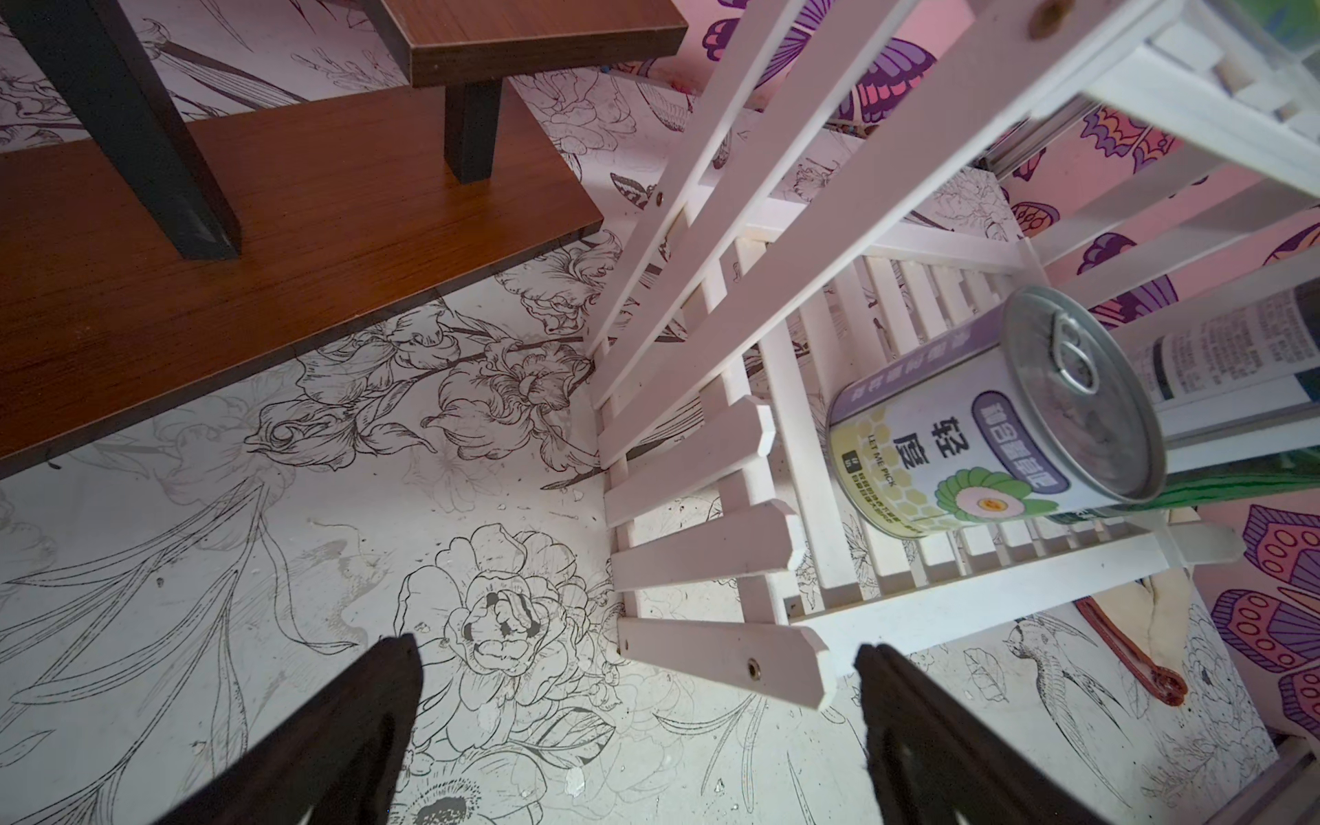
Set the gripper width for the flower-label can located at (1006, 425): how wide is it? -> 6.8 centimetres
